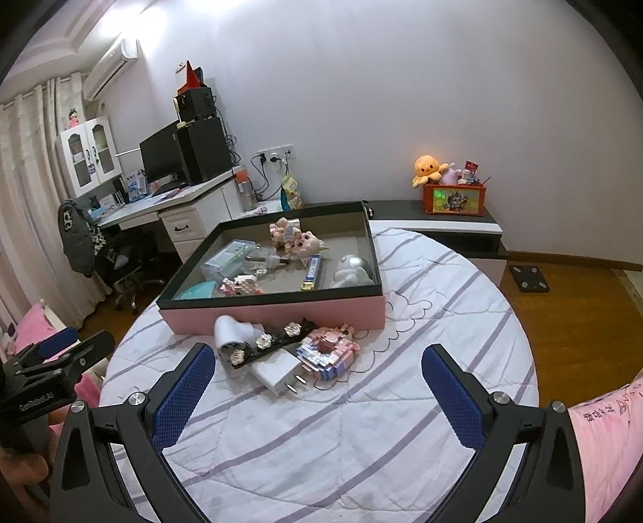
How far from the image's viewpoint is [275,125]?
1.270m

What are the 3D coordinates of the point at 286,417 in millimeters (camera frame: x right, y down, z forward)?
(-27, 125, 193)

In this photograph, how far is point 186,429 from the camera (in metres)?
0.184

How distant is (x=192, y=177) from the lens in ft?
4.031

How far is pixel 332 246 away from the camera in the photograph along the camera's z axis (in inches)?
16.15

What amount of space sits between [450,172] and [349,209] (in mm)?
934

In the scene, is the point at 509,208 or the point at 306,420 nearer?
the point at 306,420

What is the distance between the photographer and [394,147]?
46.72 inches

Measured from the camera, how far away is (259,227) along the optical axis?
1.495ft

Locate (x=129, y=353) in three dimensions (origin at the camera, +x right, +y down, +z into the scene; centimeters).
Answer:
(-27.8, 11.4, 27.8)

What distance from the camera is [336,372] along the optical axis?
217mm

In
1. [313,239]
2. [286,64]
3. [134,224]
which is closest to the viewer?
[313,239]

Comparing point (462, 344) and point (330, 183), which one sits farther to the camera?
point (330, 183)

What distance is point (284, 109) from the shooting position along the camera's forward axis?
1197 millimetres

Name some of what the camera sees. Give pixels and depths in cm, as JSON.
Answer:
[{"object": "white charger plug", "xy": [277, 374], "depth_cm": 21.3}, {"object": "orange toy box", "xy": [454, 199], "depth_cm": 105.8}, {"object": "pink brick model", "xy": [330, 354], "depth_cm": 22.2}]

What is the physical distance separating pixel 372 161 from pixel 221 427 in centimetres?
139.7

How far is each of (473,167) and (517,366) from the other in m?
1.300

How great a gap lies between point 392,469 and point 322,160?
1.459 meters
